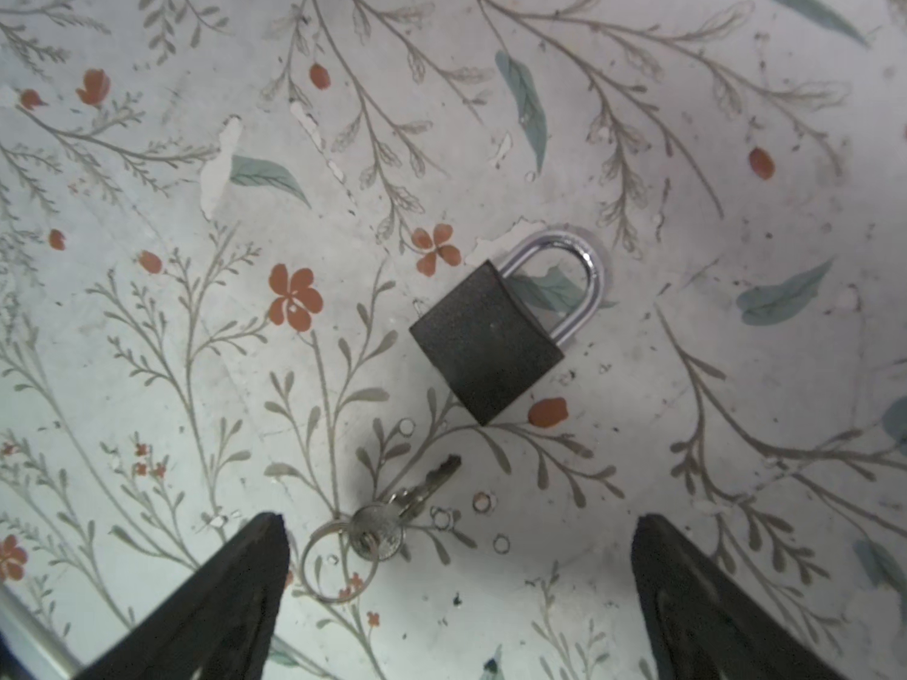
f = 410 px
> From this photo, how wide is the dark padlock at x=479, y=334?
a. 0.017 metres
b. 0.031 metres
b. 0.031 metres
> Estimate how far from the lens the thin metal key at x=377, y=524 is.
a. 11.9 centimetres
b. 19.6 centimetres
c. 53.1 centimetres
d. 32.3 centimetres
a. 11.9 centimetres
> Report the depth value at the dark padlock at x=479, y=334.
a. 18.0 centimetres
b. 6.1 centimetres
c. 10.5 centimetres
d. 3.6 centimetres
c. 10.5 centimetres
